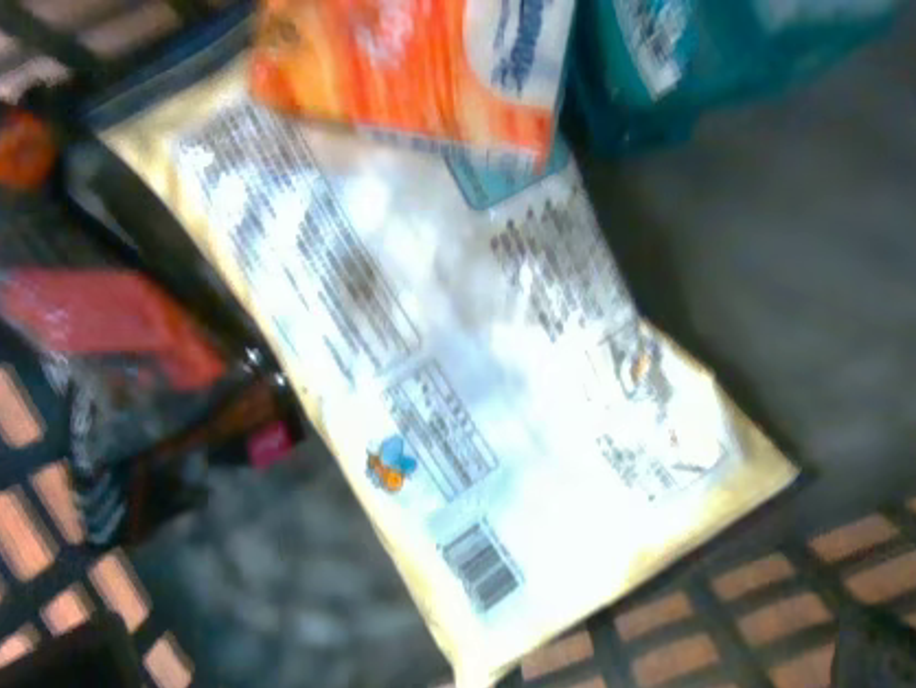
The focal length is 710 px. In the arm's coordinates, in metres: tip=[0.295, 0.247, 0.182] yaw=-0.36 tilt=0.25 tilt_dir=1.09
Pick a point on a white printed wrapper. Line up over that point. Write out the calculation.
White printed wrapper: pixel (548, 450)
Going straight down, the gripper lands at: (473, 425)
Gap right in the picture ≈ 0.023 m
Gap up in the picture ≈ -0.008 m
Picture right, in the arm's axes = (cos(yaw), sin(yaw)) = (cos(-0.36), sin(-0.36)) = (0.936, -0.352)
Picture up, in the arm's axes = (-sin(yaw), cos(yaw)) = (0.352, 0.936)
Move = gap right × picture right + gap up × picture up = 0.023 × (0.936, -0.352) + (-0.008) × (0.352, 0.936) = (0.019, -0.016) m
Target = tip + move = (0.295, 0.247) + (0.019, -0.016) = (0.314, 0.231) m
Distance to move = √(0.019² + (-0.016)²) = 0.025 m
Lined up before moving (within 0.02 m)? 0.025 ≥ 0.02, so no
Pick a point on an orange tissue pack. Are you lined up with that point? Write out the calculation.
Orange tissue pack: pixel (432, 73)
Going straight down, the gripper lands at: (473, 425)
Gap right in the picture ≈ -0.010 m
Gap up in the picture ≈ 0.091 m
Picture right, in the arm's axes = (cos(yaw), sin(yaw)) = (cos(-0.36), sin(-0.36)) = (0.936, -0.352)
Picture up, in the arm's axes = (-sin(yaw), cos(yaw)) = (0.352, 0.936)
Move = gap right × picture right + gap up × picture up = -0.010 × (0.936, -0.352) + 0.091 × (0.352, 0.936) = (0.023, 0.089) m
Target = tip + move = (0.295, 0.247) + (0.023, 0.089) = (0.318, 0.336) m
Distance to move = √(0.023² + 0.089²) = 0.092 m
Lined up (within 0.02 m)? 0.092 ≥ 0.02, so no
